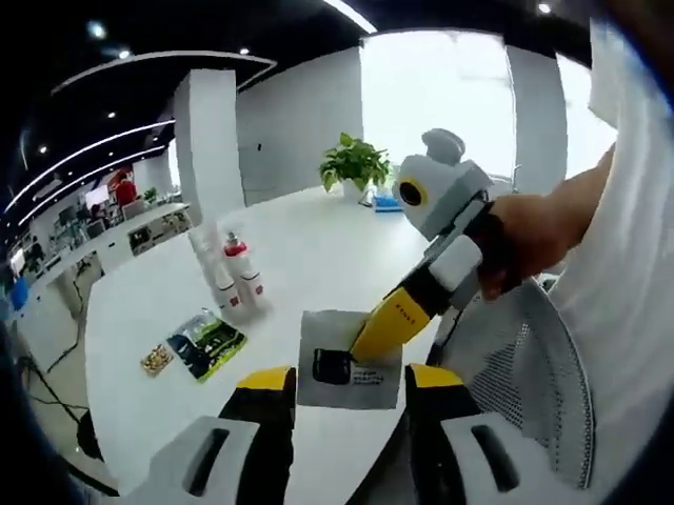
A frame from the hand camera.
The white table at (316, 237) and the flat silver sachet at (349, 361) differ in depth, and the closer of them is the flat silver sachet.
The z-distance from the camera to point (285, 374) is 0.094 meters.
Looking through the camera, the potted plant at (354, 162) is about 1.041 meters away.
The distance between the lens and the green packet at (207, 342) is 0.302 meters.
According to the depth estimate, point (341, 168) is 1.062 meters from the camera.
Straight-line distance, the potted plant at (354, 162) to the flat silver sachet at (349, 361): 1.092 meters.
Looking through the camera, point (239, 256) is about 0.336 meters away.
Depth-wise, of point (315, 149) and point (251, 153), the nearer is point (315, 149).
